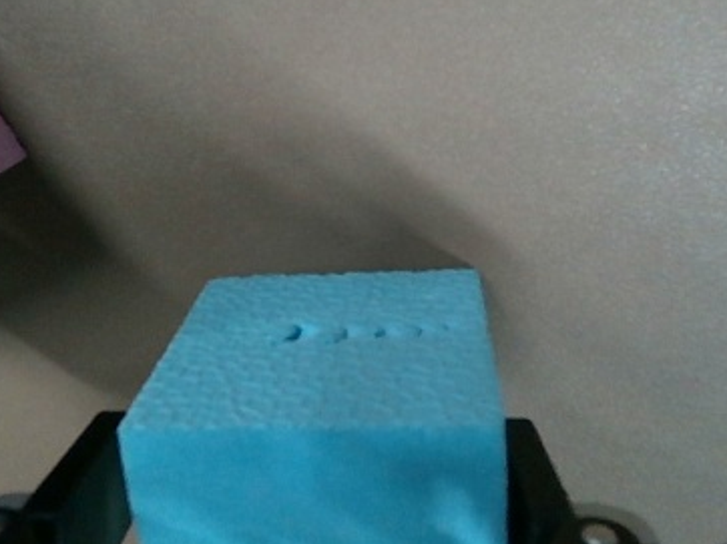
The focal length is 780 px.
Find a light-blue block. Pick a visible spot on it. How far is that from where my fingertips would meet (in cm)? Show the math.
Where the fingertips would meet: pixel (315, 471), depth ≈ 16.4 cm
Light-blue block: pixel (314, 428), depth ≈ 11.3 cm
Forward = object depth - fingertip depth = 11.3 - 16.4 = -5.1 cm
Right of the fingertips ≈ 0.3 cm
Down from the fingertips ≈ -2.6 cm
Straight-line distance = √(forward² + right² + down²) = √((-5.1)² + 0.3² + (-2.6)²) = 5.7 cm
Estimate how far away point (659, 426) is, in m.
0.177
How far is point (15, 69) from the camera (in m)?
0.164
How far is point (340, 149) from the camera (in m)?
0.164
